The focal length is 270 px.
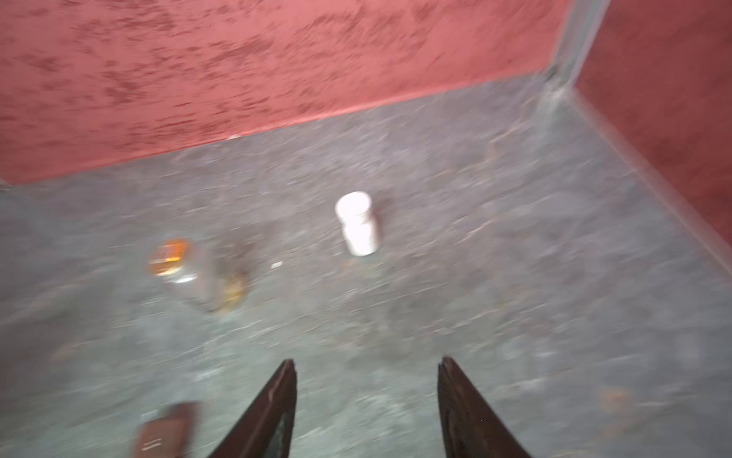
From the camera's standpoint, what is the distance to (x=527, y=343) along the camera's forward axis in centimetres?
24.7

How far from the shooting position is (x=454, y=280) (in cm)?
29.0

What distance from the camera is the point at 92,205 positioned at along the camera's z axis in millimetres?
471

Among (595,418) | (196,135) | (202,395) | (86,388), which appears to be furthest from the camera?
(196,135)

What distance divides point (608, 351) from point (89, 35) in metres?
0.746

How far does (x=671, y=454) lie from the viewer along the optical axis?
0.642 feet

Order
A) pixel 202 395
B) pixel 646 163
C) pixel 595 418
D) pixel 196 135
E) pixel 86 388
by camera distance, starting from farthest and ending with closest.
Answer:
1. pixel 196 135
2. pixel 646 163
3. pixel 86 388
4. pixel 202 395
5. pixel 595 418

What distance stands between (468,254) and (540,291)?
2.91 inches

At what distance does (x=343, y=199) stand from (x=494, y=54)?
402 mm

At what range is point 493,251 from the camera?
0.979 ft

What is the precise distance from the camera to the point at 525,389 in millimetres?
229

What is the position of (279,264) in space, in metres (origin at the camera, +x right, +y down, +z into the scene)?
(-0.110, 0.041, 0.338)

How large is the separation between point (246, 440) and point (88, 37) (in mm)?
606

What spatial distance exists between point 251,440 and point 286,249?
0.975ft

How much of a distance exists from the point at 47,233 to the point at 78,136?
0.197 metres

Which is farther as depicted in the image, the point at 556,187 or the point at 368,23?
the point at 368,23

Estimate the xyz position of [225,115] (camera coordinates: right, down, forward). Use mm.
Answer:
(-272, -206, 513)

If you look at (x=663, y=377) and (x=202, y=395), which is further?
(x=202, y=395)

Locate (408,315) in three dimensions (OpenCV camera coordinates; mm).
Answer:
(44, 84, 278)

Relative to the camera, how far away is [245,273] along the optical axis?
0.341 metres

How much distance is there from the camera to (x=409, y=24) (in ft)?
1.370

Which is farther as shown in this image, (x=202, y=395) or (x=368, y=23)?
(x=368, y=23)

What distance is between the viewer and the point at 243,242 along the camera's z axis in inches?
14.45
